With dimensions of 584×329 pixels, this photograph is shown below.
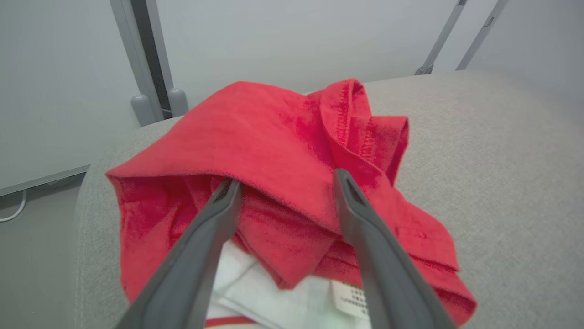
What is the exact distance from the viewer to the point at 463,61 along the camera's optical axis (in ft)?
3.131

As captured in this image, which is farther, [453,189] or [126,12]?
[126,12]

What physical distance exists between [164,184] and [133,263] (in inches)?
1.74

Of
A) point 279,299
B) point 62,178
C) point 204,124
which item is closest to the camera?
point 279,299

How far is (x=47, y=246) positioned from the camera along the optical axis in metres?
0.474

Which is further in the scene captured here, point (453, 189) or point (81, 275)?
point (453, 189)

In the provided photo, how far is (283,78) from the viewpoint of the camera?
69.0 cm

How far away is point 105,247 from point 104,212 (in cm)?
3.8

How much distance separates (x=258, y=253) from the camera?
0.101 m

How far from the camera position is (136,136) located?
0.902ft

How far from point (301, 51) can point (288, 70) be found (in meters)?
0.064

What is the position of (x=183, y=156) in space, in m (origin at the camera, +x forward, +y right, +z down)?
(0.110, -0.053, -0.003)

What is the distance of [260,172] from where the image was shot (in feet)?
0.327

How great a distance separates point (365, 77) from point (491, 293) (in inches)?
33.81

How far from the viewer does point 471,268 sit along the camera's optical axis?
0.177 m

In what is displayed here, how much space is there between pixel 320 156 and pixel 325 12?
24.89 inches

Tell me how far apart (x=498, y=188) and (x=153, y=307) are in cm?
33.5

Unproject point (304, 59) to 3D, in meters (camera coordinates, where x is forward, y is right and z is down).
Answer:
(0.679, 0.042, -0.313)

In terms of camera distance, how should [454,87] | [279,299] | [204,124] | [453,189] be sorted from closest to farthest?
[279,299]
[204,124]
[453,189]
[454,87]

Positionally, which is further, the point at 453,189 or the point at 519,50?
the point at 519,50

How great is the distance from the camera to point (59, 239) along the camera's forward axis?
1.606 ft

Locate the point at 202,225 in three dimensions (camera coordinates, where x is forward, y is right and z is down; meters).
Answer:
(0.073, -0.029, 0.021)

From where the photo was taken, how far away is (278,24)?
0.565 m
